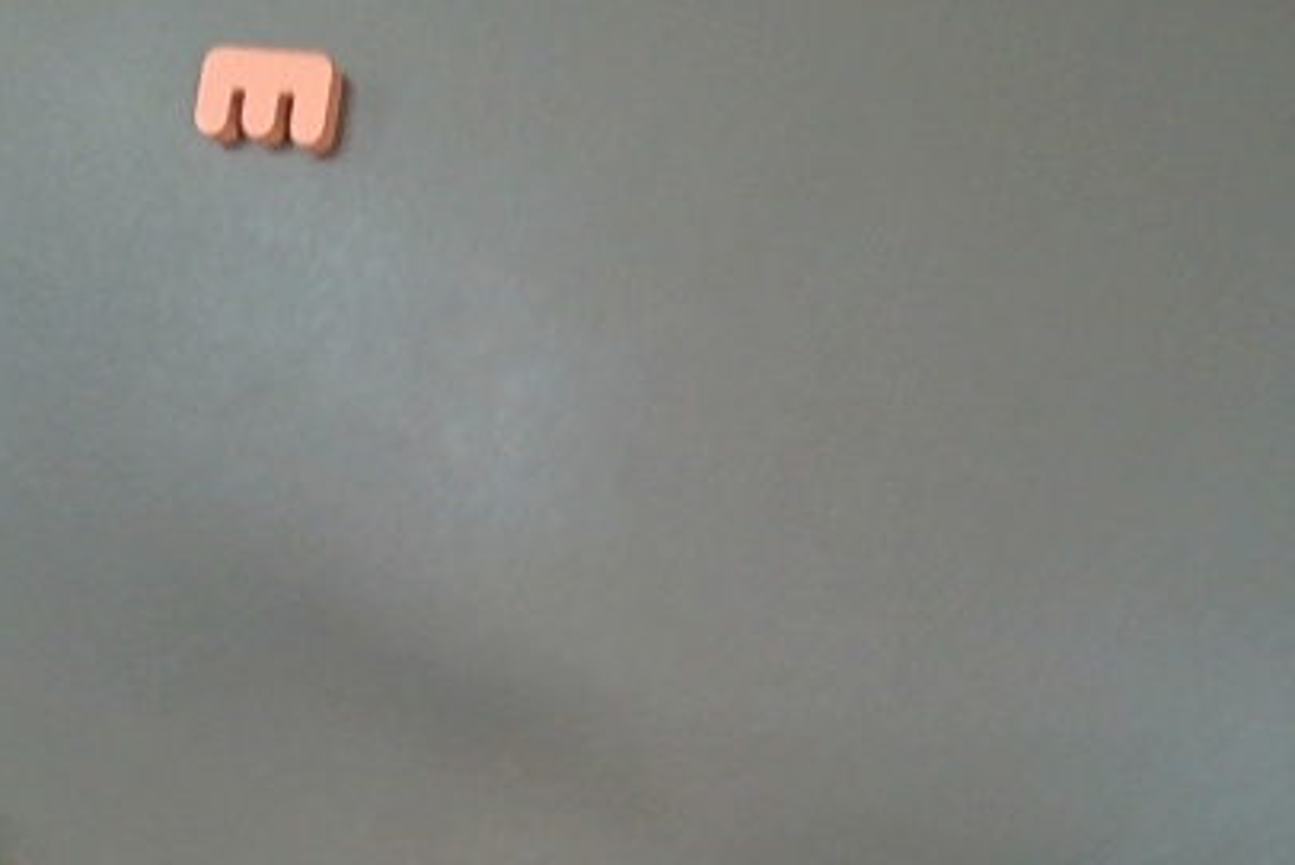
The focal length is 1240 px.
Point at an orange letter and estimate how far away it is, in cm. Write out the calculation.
Position in the image: (272, 100)
Edge pixels: (199, 91), (342, 106)
Size in the image = sqrt((342 - 199)^2 + (106 - 91)^2) = 144 px
Actual size ≈ 3.4 cm
Depth = focal length * actual size / size in the image = 1240 * 3.4 / 144 = 29.3 cm
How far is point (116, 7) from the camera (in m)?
0.292
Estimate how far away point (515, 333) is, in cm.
27.5
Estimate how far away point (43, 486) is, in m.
0.294
